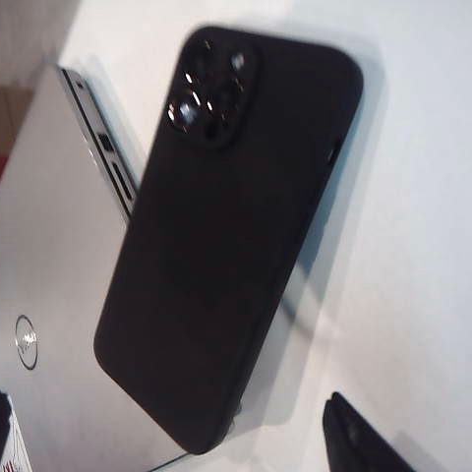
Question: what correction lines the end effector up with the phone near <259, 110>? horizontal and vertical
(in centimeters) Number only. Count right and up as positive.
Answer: 2.4, 3.5

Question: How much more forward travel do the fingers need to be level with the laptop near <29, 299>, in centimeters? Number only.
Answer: 18.1

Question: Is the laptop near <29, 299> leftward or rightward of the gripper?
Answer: left

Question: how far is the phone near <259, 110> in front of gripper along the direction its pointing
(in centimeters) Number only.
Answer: 10.0

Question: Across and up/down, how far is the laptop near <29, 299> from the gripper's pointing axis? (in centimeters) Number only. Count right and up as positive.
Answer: -12.2, -12.2

